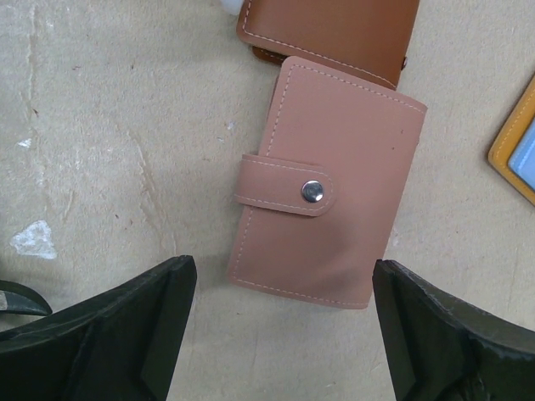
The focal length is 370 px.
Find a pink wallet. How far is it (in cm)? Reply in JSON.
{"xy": [323, 178], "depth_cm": 16.1}
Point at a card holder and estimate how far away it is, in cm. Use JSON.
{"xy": [348, 34], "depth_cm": 16.0}
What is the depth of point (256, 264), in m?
0.166
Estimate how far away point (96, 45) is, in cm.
15.1
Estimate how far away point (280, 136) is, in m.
0.157
